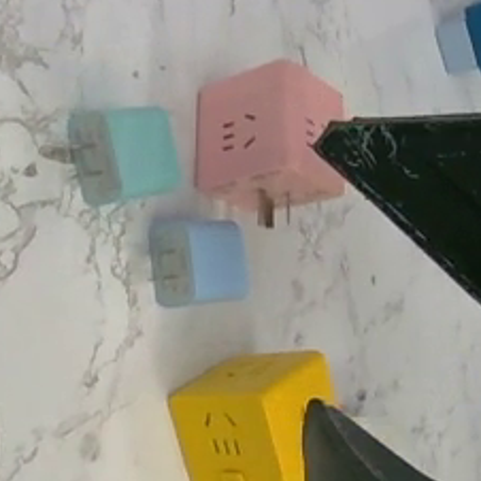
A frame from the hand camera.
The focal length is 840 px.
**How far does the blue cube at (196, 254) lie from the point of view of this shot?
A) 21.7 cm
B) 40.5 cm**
B) 40.5 cm

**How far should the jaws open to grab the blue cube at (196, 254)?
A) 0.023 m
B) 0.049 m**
B) 0.049 m

